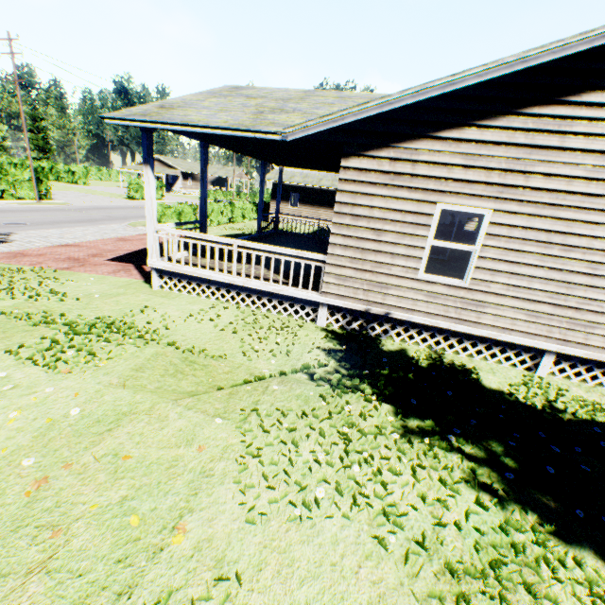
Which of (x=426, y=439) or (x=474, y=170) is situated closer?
(x=426, y=439)

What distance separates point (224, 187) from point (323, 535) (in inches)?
3190

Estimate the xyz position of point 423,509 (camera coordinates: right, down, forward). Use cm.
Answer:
(109, 187, 274)

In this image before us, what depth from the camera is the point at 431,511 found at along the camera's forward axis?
8.95 ft

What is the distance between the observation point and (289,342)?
6.71 m

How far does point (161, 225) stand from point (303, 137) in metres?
4.82

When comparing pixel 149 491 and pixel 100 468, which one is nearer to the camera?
pixel 149 491

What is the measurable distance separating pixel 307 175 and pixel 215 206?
1131 cm

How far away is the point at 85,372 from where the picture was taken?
13.8 feet

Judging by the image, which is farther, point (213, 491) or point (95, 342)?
point (95, 342)

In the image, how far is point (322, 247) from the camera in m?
14.7

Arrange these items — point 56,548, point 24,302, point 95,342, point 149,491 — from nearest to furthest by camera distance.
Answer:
1. point 56,548
2. point 149,491
3. point 95,342
4. point 24,302

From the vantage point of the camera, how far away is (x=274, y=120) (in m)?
6.82

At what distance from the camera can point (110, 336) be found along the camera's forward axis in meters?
5.16

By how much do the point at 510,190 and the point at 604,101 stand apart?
1775mm

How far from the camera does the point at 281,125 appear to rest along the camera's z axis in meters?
6.47

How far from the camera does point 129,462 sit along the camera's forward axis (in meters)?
2.91

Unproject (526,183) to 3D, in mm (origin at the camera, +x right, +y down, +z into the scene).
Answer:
(4201, -2229, 5684)

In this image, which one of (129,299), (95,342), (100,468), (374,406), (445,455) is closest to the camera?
(100,468)

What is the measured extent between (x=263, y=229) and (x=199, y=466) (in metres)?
14.0

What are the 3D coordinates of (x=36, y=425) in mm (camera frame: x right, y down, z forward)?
(-2912, 1350, 3311)

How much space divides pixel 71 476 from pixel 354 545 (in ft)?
8.36

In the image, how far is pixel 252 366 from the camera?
5668 mm
